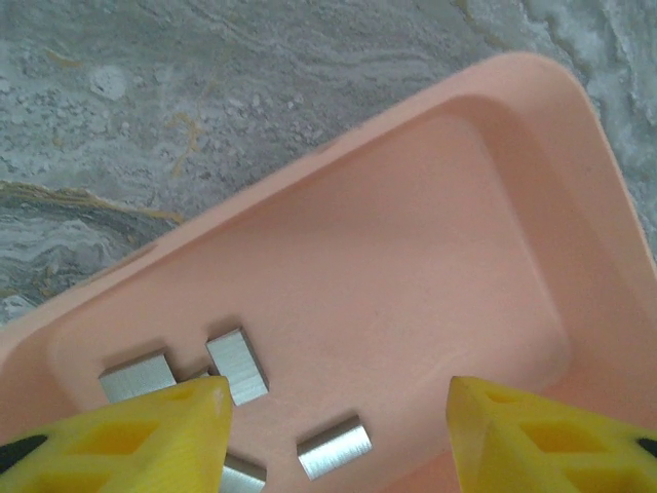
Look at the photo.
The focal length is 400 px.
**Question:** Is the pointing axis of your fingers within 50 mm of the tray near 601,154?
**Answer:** no

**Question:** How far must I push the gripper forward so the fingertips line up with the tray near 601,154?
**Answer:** ~35 mm

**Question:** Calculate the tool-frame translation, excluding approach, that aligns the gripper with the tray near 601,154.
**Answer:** right: 67 mm, up: 49 mm

